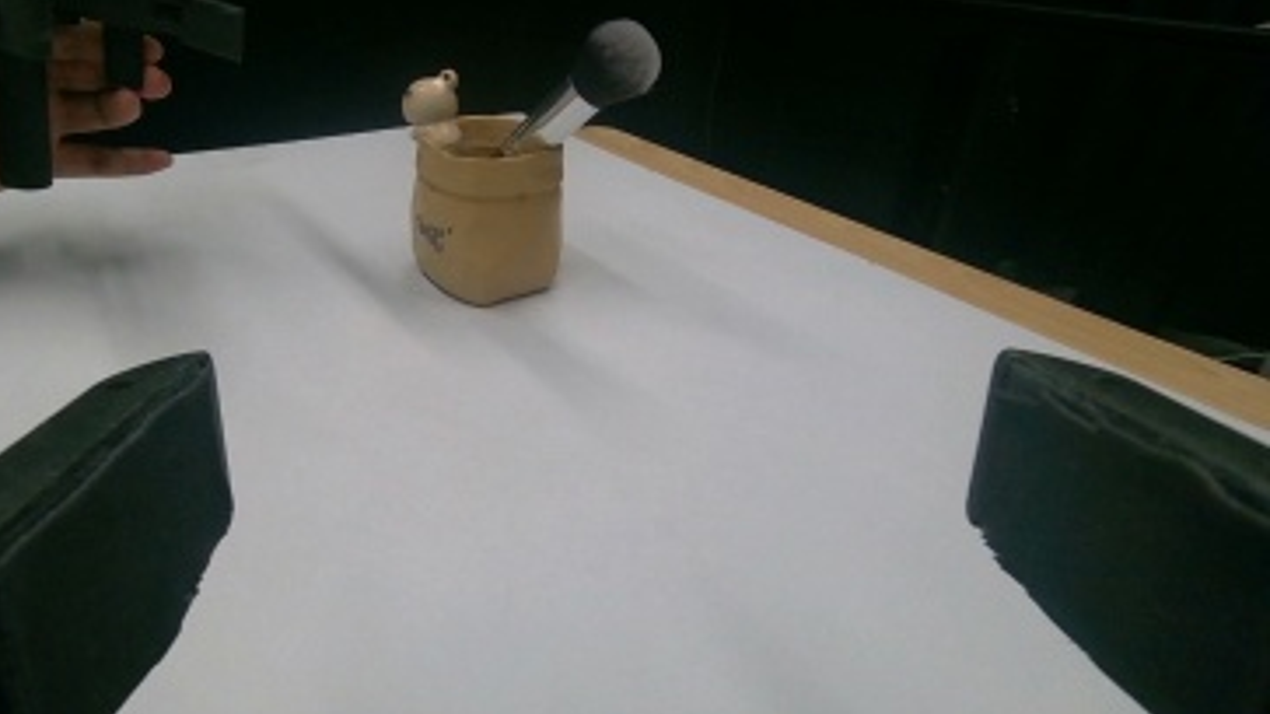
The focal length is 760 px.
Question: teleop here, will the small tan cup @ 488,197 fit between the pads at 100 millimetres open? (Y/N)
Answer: Y.

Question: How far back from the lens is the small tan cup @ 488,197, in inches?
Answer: 14.1

